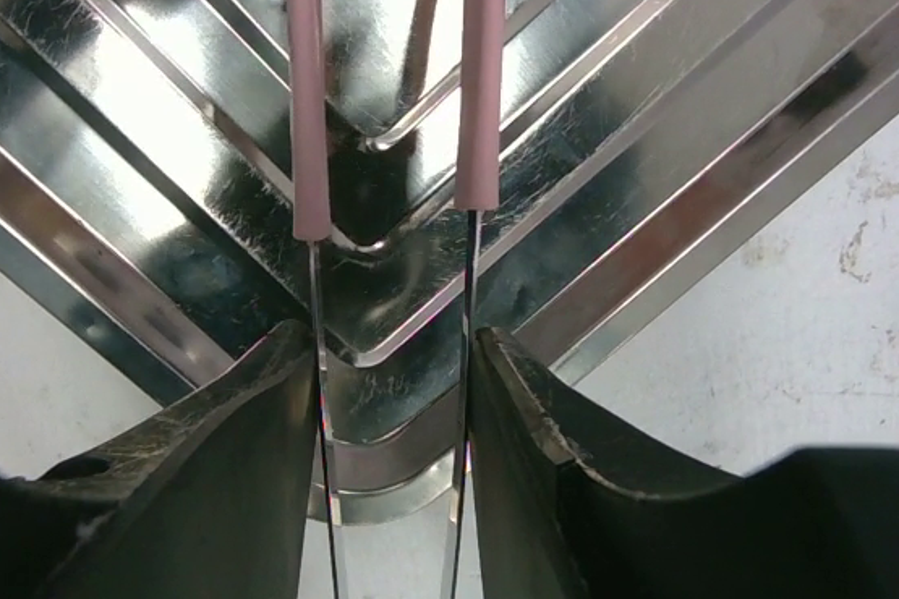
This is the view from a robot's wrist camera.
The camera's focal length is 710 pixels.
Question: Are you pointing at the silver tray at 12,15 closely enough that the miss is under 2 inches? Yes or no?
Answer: no

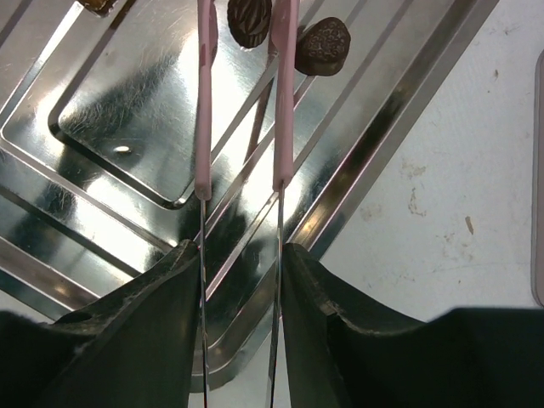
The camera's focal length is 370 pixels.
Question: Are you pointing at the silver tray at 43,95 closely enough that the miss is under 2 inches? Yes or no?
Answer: no

